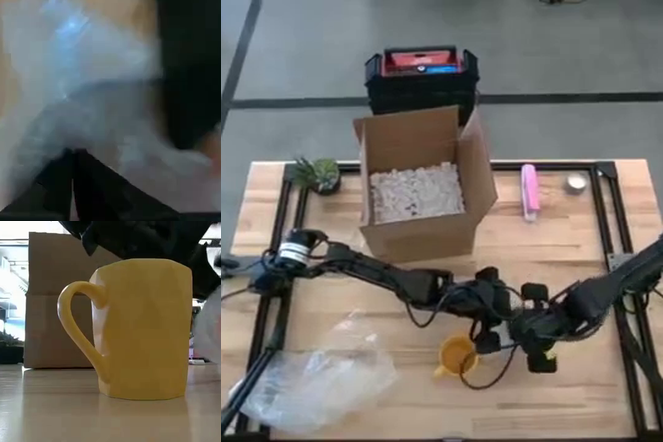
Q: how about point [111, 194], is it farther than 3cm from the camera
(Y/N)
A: Y
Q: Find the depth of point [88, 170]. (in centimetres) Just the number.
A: 8.2
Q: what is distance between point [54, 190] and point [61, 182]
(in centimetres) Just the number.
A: 0.6
